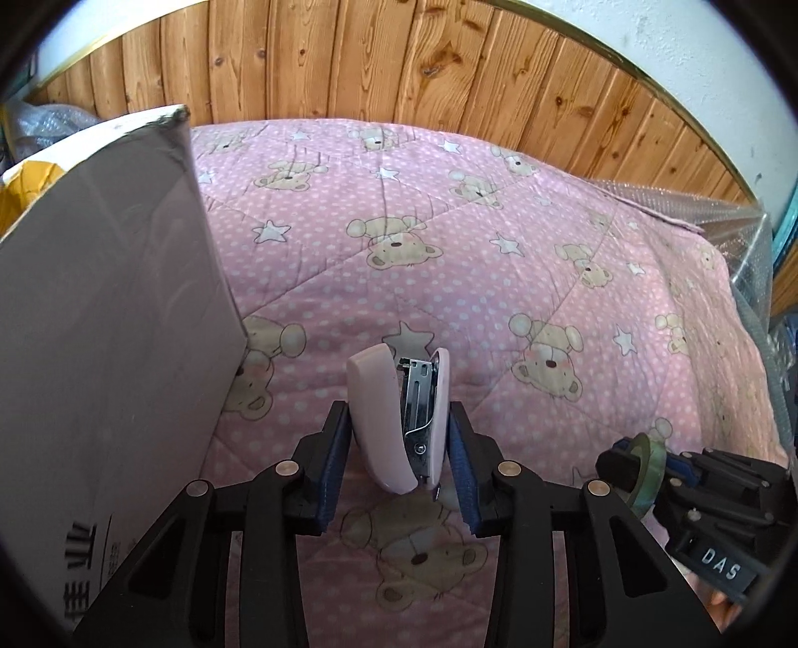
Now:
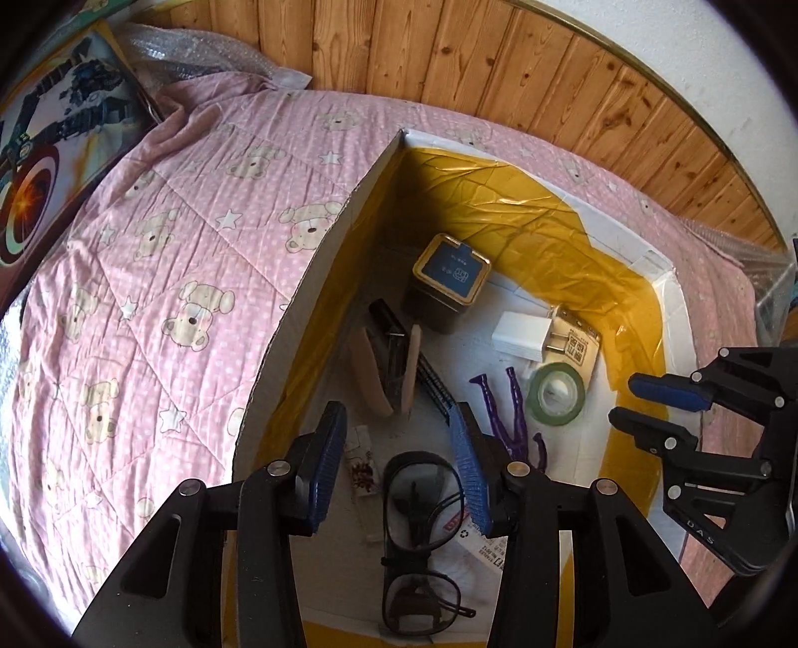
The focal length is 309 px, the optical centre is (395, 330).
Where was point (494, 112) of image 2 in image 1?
[283, 107]
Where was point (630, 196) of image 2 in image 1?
[484, 154]
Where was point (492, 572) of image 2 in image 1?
out of view
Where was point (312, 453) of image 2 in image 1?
on the gripper
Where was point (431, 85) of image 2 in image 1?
[216, 103]
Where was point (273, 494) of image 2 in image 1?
on the gripper
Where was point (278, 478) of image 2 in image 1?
on the gripper
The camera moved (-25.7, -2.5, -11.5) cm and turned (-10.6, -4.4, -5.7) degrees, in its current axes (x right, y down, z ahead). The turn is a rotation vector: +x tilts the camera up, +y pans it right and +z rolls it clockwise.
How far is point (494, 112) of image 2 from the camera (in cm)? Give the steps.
Same point in image 1: (283, 107)
Lens distortion: too large to triangulate
Depth by eye ~ 38.4 cm
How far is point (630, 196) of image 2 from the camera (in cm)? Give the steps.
Same point in image 1: (484, 154)
Lens distortion: too large to triangulate
Depth by eye ~ 38.8 cm
